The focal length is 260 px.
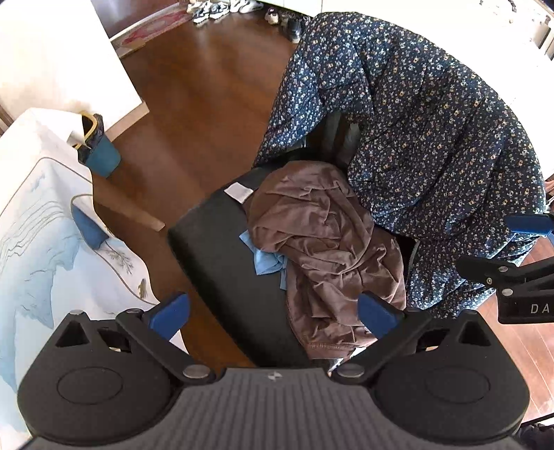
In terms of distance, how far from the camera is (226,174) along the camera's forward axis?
110.4 centimetres

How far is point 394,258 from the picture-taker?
419 mm

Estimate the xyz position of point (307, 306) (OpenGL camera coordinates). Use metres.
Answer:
(0.050, -0.136, -0.427)

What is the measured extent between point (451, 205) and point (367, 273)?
17.8cm

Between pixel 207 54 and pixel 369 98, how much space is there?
1.608m

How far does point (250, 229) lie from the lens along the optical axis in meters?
0.441

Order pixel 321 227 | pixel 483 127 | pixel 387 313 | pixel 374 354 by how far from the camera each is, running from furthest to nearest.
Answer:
pixel 321 227 → pixel 483 127 → pixel 387 313 → pixel 374 354

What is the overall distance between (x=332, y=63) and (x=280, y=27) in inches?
69.48

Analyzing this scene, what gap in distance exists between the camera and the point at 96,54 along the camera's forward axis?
30.51 inches

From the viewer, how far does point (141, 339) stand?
2.67 inches

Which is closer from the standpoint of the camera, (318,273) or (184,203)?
(318,273)

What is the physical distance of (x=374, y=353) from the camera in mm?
64

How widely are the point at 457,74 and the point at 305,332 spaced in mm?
469

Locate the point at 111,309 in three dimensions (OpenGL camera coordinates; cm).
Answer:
(-16.2, -8.1, -21.1)

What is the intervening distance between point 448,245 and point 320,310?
236 mm

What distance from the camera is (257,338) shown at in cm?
43.7

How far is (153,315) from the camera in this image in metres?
0.092

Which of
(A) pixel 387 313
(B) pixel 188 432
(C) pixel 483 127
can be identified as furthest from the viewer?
(C) pixel 483 127

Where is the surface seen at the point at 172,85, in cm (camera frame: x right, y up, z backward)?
(-64.2, 86.2, -136.7)

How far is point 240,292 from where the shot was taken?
0.450 metres

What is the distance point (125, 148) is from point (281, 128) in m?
1.110

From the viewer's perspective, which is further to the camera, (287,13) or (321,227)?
(287,13)

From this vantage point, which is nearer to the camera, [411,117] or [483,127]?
[483,127]
